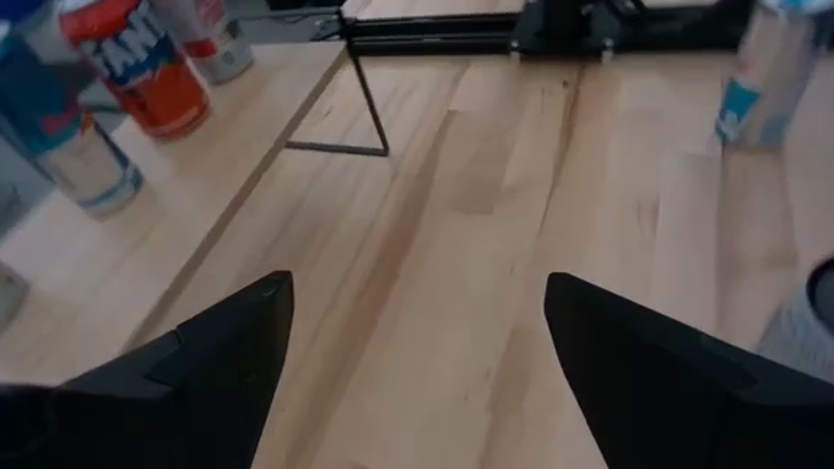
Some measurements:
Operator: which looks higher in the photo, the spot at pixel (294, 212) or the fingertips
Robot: the spot at pixel (294, 212)
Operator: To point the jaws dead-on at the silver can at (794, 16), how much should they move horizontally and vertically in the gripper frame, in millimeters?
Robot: 285 mm to the right, then 75 mm up
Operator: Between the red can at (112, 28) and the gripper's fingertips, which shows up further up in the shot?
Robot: the red can at (112, 28)
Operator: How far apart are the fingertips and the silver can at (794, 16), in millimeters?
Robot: 397 mm
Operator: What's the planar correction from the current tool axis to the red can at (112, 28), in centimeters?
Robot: 20.4 cm to the left, then 6.7 cm up
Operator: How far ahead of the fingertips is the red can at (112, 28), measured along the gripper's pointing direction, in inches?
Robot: 10.3 in
